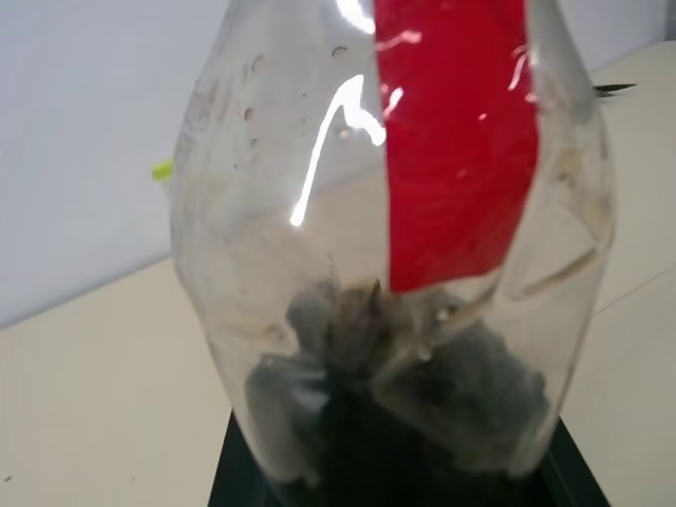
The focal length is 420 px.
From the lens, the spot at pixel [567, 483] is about 6 cm away.
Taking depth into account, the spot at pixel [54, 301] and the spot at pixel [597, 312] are 53 cm apart.
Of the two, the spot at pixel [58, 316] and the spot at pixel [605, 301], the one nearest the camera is the spot at pixel [605, 301].
